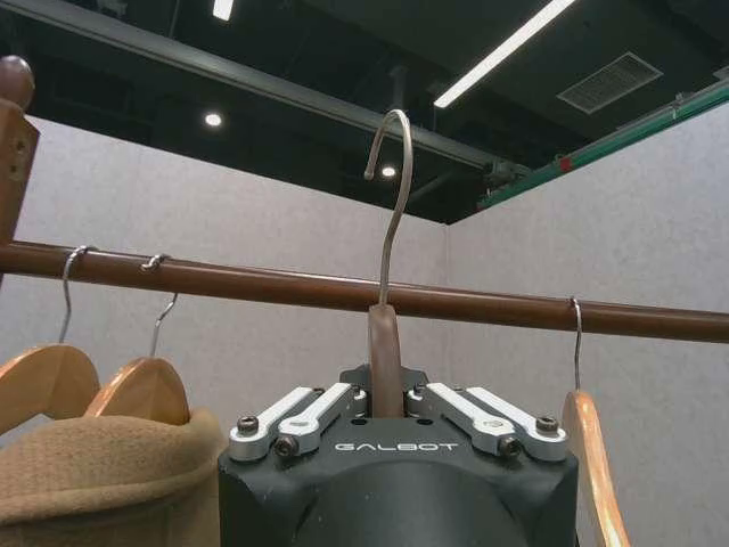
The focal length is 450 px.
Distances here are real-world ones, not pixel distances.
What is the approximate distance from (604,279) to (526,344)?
11.18 inches

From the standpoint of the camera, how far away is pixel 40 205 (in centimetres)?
161.6

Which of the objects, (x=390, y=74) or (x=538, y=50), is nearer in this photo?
(x=538, y=50)

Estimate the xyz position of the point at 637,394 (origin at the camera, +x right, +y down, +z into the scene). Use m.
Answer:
(0.714, 0.306, 1.126)

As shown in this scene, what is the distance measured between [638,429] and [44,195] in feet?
6.720

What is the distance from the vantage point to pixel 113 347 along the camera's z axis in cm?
161.4

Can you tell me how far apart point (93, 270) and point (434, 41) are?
3.241m

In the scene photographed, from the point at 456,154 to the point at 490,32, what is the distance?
47.35 inches

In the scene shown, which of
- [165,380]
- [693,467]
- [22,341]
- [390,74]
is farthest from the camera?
[390,74]

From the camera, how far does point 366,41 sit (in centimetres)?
352.3

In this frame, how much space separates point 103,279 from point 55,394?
0.083 meters

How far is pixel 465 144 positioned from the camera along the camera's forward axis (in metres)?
4.130

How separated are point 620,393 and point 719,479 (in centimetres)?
25.4

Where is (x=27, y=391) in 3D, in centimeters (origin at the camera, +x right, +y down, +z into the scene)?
(-20.6, 7.2, 27.4)

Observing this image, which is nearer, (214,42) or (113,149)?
(113,149)

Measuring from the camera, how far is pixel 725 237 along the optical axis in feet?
3.493

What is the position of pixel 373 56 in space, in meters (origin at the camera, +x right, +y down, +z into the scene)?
(0.124, -1.821, 3.685)

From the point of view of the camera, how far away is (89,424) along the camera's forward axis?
8.79 inches

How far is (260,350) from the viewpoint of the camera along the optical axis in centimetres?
187.1

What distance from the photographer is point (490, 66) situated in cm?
295.1

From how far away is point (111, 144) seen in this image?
1739 mm

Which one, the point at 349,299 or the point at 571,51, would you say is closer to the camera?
the point at 349,299

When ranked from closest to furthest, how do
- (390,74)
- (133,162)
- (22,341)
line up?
(22,341) → (133,162) → (390,74)
